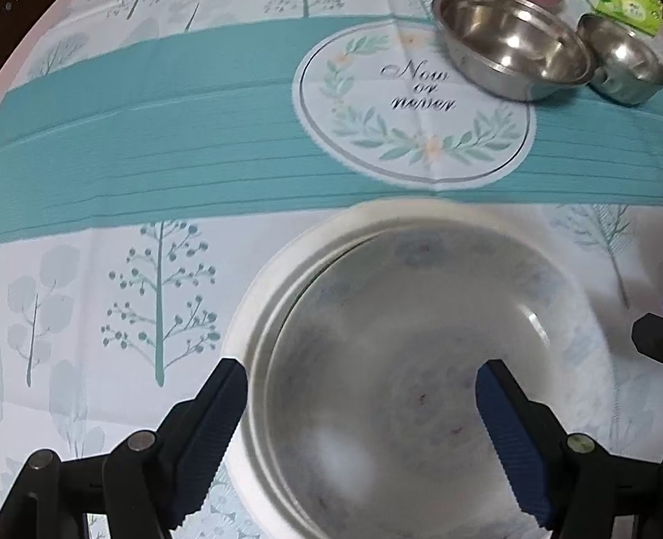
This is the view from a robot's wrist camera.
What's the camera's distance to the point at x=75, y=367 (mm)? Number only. 203
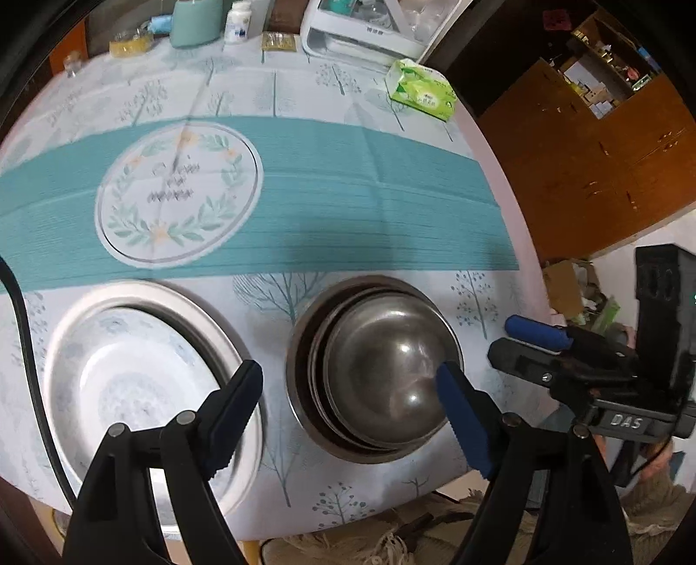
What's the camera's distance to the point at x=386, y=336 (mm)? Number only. 189
